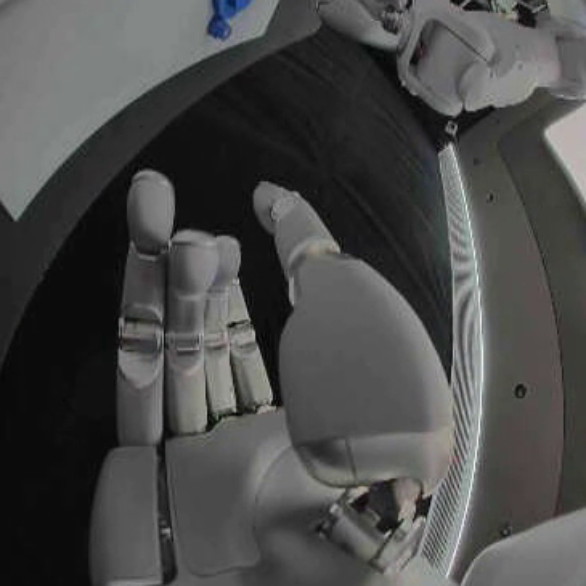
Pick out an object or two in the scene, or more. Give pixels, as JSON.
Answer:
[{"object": "task board", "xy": [74, 47]}]

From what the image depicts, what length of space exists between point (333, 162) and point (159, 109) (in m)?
0.887

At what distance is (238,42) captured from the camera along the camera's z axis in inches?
8.45

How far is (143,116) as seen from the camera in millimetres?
165

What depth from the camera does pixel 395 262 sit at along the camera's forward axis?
1.006 metres

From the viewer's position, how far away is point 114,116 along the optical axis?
0.420 feet

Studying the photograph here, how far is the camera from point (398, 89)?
6.774 ft

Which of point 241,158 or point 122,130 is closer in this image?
point 122,130

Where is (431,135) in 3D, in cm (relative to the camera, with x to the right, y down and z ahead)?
(184.4, -161.6, 224.6)

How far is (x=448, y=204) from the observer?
1.867 m

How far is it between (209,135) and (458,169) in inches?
104.47

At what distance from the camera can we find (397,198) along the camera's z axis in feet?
3.909

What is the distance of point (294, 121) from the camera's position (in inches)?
34.28

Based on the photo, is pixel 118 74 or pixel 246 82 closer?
pixel 118 74

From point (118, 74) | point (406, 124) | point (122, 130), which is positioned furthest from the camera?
point (406, 124)

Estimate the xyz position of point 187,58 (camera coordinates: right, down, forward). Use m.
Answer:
(-0.107, -0.197, 0.157)

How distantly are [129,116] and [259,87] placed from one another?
90.7 cm

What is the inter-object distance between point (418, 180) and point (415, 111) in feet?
4.632
